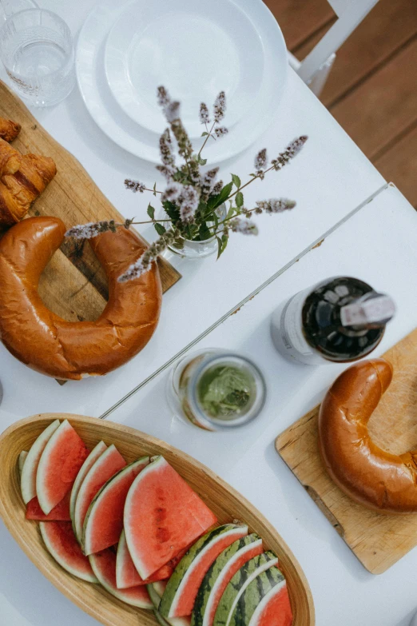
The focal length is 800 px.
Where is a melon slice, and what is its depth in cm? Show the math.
Position in the image: (162, 517)
Endpoints: (148, 576), (170, 466)
Apparent size = sqrt((170 - 148)^2 + (576 - 466)^2) = 112 px
Actual size: about 12.7 cm
Distance from the camera = focal length * actual size / apparent size = 800 * 12.7 / 112 = 90.7 cm
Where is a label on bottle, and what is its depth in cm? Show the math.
Position in the image: (293, 331)
Endpoints: (287, 301), (300, 362)
Apparent size = sqrt((300 - 287)^2 + (362 - 301)^2) = 62 px
Actual size: about 7.2 cm
Distance from the camera = focal length * actual size / apparent size = 800 * 7.2 / 62 = 92.9 cm
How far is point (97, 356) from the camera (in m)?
0.905
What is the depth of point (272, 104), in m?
0.979
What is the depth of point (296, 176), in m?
1.005
